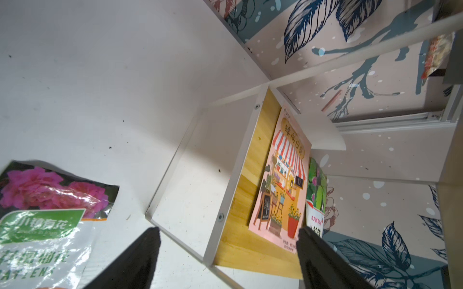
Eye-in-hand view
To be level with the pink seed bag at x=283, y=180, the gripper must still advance 111 mm.
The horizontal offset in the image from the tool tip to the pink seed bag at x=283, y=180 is 73 mm to the right.
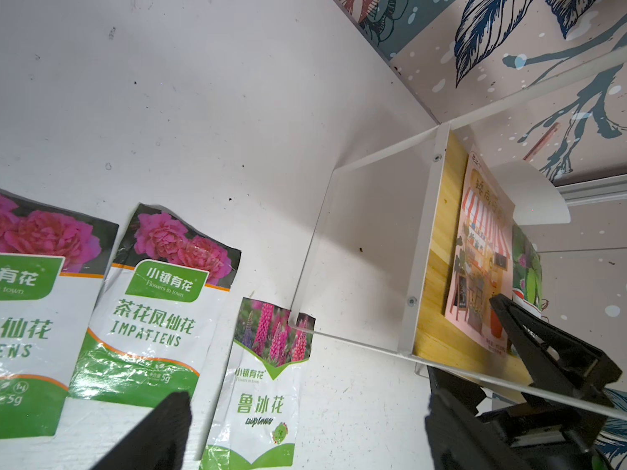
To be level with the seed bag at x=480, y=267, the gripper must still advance 172 mm.
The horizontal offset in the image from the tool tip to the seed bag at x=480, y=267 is 167 mm to the right.
